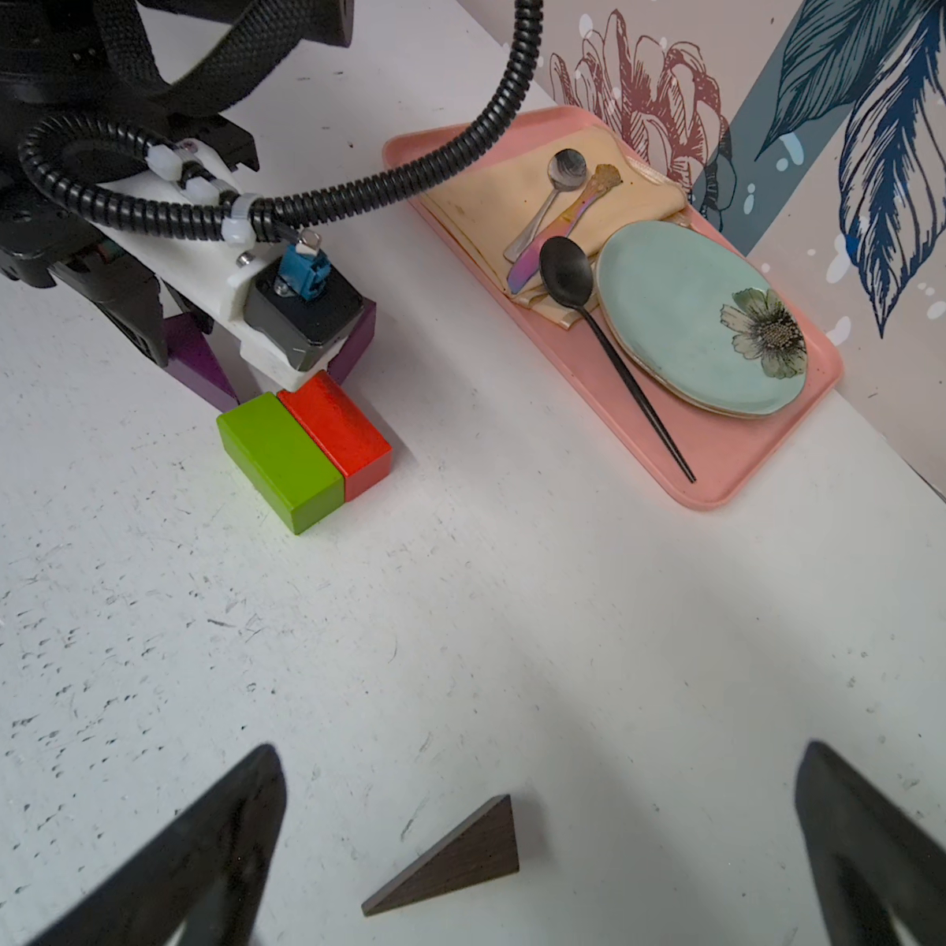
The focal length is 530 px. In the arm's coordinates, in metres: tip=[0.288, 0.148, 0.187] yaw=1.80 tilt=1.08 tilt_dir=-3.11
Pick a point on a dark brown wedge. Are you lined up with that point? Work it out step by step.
Dark brown wedge: at (454, 861)
Spot straight below the gripper: (407, 809)
Error right in the image: about 0.017 m
Error up in the image: about -0.016 m
Image right, in the arm's axes = (cos(yaw), sin(yaw)) = (cos(1.80), sin(1.80)) = (-0.227, 0.974)
Image up, in the arm's axes = (-sin(yaw), cos(yaw)) = (-0.974, -0.227)
Move = error right * image right + error up * image up = 0.017 * (-0.227, 0.974) + (-0.016) * (-0.974, -0.227) = (0.012, 0.020) m
Target = tip + move = (0.288, 0.148) + (0.012, 0.020) = (0.300, 0.168) m
Distance to move = sqrt(0.012^2 + 0.020^2) = 0.023 m
Lined up (within 0.02 m)? 0.023 >= 0.02, so no
